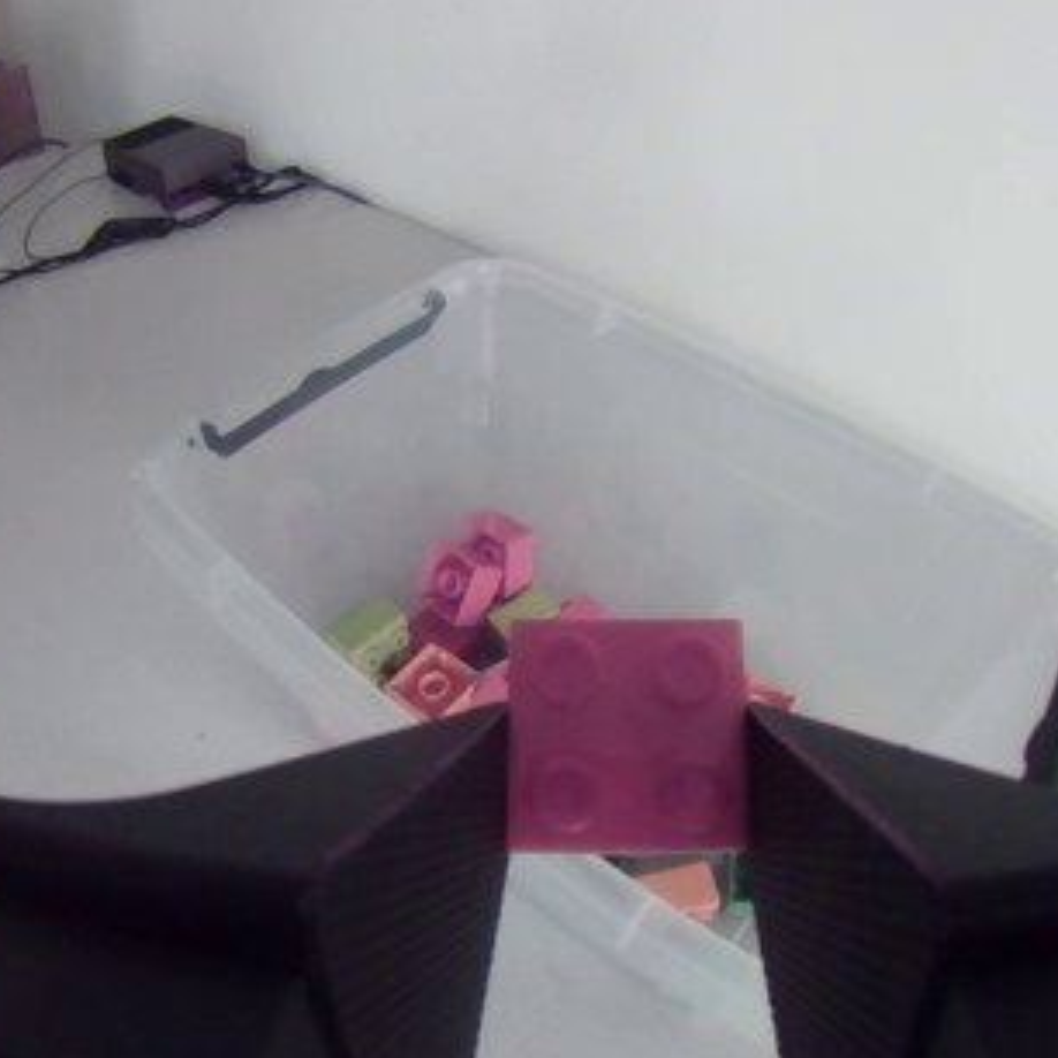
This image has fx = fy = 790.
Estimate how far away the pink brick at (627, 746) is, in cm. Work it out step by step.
True span ≈ 3.0 cm
Endpoints: (627, 620), (627, 852)
Apparent span = 852 - 620 = 232 px
Distance = focal length × true span / apparent span = 790 × 3.0 / 232 = 10.2 cm
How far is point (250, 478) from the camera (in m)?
0.266
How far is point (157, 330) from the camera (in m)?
0.575
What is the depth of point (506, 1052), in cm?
25.7
